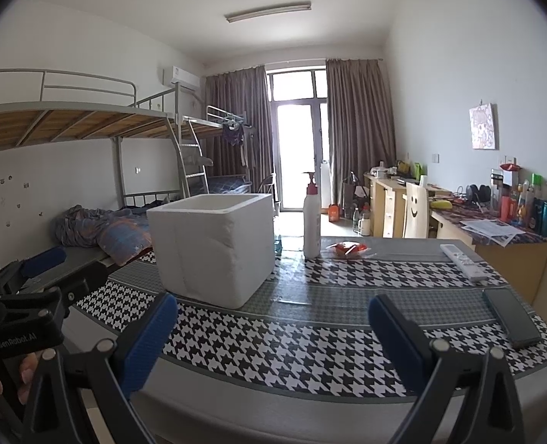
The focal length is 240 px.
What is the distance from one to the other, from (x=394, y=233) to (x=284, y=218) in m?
2.237

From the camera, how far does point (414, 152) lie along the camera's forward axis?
8.212 feet

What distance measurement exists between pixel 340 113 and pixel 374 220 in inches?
78.01

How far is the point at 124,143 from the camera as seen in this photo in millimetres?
2409

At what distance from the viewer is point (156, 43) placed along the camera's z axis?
2.534 meters

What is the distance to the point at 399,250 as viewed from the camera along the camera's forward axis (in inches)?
21.46

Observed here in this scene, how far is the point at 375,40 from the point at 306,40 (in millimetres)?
1208

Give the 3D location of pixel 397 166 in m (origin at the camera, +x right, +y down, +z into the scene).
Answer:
(1.671, -0.753, 2.800)

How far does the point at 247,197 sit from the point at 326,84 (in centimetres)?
386.6

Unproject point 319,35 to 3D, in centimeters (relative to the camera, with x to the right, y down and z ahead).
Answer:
(76.0, -309.0, 293.3)

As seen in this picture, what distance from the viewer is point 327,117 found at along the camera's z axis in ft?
12.235

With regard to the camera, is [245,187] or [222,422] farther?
[245,187]

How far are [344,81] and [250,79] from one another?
1.658 m

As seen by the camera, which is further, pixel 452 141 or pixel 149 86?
pixel 149 86

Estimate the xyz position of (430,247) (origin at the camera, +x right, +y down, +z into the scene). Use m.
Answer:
(0.434, 0.067, 0.542)

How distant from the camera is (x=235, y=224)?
0.336 metres

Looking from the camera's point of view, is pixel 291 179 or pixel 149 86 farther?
pixel 291 179

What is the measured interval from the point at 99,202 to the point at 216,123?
1.756 metres

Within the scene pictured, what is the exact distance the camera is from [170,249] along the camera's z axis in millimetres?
373

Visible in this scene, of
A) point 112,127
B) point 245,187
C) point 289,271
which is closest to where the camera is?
point 289,271

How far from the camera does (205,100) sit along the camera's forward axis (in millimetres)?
4008

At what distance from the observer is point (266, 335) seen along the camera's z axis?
0.298 metres

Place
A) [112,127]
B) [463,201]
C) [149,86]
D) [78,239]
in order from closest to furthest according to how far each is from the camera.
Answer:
[463,201], [78,239], [112,127], [149,86]
